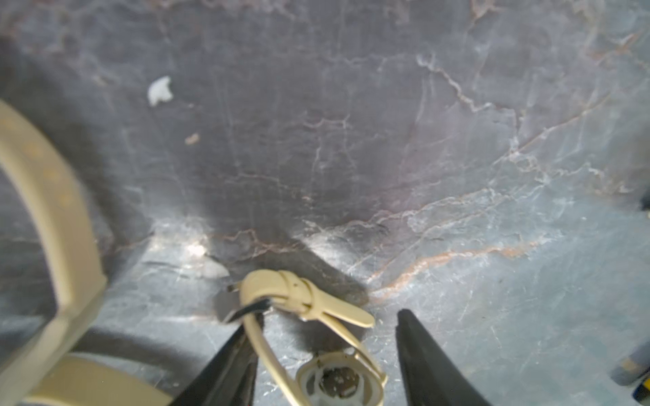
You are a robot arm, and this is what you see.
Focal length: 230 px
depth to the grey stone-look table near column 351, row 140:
3.0in
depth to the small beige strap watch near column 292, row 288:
3.2in
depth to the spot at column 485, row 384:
6.9in
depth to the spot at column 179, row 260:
3.1in
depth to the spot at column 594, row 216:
4.9in
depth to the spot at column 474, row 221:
4.1in
